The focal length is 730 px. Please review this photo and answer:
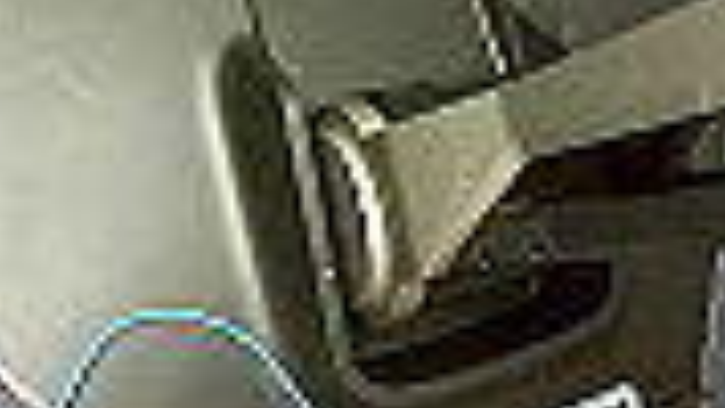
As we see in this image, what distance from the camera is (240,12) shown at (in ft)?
1.416

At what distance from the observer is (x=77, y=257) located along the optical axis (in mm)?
379

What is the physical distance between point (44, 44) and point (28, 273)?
120mm

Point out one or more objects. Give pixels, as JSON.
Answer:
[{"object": "blue cable", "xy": [183, 314]}]

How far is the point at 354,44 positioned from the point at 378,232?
0.598ft

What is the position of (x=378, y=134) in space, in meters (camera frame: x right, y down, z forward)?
(0.008, -0.033, 0.350)

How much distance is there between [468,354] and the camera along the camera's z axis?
44.9 centimetres

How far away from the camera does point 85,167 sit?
38.8 centimetres

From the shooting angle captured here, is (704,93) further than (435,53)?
No

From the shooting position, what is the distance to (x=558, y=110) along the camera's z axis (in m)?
0.254

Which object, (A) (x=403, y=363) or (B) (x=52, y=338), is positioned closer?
(B) (x=52, y=338)

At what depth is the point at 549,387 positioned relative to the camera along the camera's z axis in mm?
473

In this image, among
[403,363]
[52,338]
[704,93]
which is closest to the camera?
[704,93]

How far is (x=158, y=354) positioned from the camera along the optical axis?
386 millimetres

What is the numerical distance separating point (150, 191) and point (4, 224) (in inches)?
2.81

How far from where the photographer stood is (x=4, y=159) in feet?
1.228

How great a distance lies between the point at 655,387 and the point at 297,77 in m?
0.325

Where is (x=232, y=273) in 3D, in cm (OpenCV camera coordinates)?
(-7.1, 3.8, 40.6)
